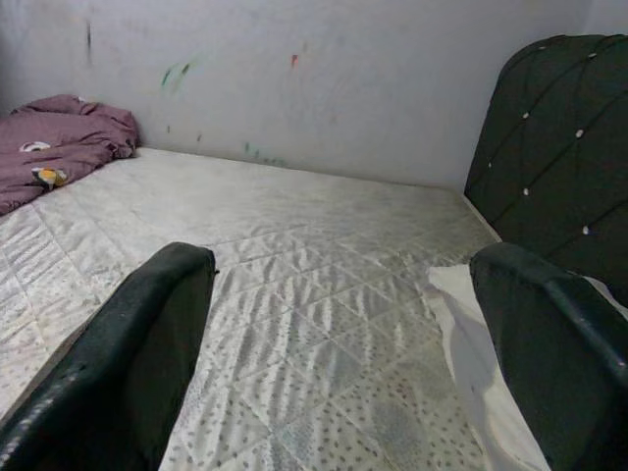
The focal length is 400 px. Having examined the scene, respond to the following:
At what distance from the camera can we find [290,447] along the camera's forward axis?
49.9 centimetres

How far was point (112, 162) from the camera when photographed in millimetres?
1317

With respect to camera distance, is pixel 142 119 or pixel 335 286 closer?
pixel 335 286

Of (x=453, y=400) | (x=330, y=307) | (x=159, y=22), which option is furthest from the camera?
(x=159, y=22)

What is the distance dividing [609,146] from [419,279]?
45.9cm

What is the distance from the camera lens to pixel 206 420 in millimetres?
518

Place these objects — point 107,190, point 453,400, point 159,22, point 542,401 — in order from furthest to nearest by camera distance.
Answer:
1. point 159,22
2. point 107,190
3. point 453,400
4. point 542,401

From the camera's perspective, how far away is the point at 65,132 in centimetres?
131.4

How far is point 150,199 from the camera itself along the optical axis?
1099mm

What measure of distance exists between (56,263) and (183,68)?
888mm

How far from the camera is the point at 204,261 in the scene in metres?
0.090

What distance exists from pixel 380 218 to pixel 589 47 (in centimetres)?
64.9

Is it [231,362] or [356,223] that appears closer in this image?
[231,362]

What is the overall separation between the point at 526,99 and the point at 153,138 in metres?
1.271

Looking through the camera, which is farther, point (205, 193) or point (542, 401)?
point (205, 193)

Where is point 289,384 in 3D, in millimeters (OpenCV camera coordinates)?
(-38, 225, 590)

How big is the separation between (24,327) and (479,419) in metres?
0.686

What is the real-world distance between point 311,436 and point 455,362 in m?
0.256

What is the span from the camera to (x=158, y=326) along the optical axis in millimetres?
68

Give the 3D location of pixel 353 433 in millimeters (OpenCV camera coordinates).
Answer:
(51, 267, 530)

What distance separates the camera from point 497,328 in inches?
3.73

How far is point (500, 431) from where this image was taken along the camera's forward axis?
1.529 feet

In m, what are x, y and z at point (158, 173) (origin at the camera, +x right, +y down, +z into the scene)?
(-0.508, -0.191, 1.289)
